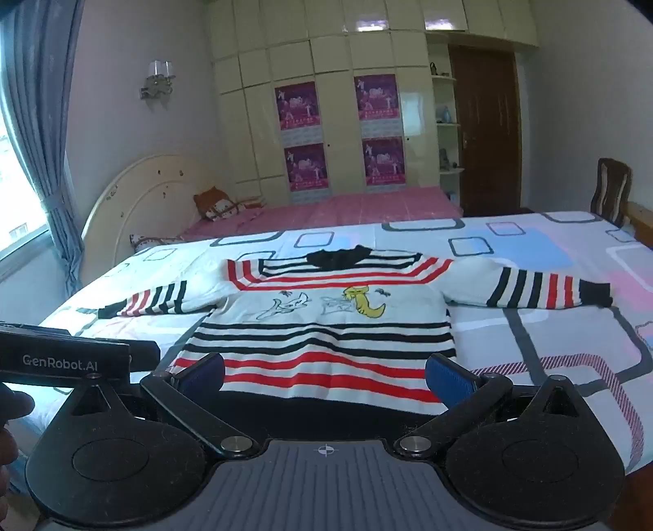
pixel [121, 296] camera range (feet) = 2.3
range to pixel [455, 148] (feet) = 9.6
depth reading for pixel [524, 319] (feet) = 1.4
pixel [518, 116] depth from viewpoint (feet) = 8.7
